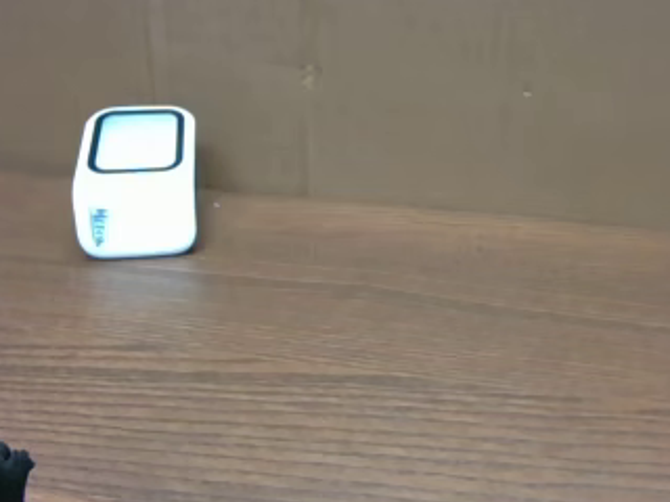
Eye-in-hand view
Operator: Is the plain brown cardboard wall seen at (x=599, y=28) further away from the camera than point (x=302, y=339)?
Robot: yes
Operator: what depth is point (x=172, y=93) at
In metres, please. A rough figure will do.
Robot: approx. 0.64 m
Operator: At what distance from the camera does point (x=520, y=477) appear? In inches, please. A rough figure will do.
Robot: approx. 13 in
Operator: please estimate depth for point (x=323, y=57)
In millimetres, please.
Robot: approx. 595 mm
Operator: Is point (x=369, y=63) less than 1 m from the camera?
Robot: yes
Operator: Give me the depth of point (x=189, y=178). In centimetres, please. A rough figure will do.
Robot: approx. 53 cm
